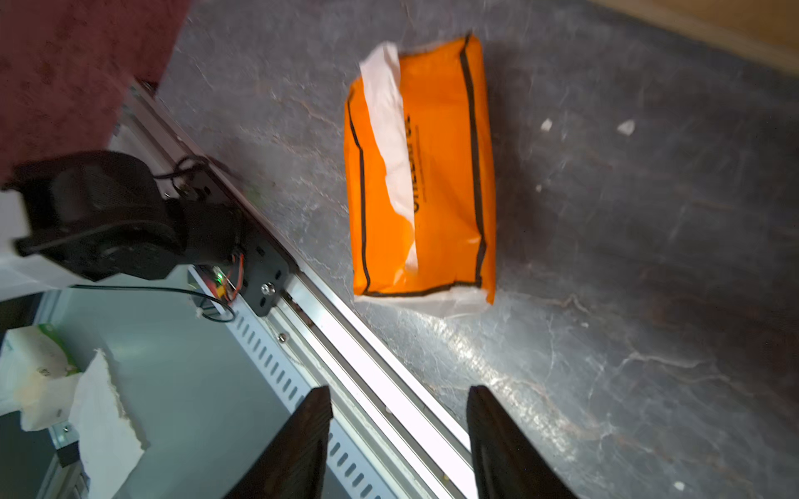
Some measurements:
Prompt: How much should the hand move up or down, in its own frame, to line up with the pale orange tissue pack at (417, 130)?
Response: up: 7.1 centimetres

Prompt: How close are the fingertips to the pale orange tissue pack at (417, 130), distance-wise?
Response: 12.8 centimetres

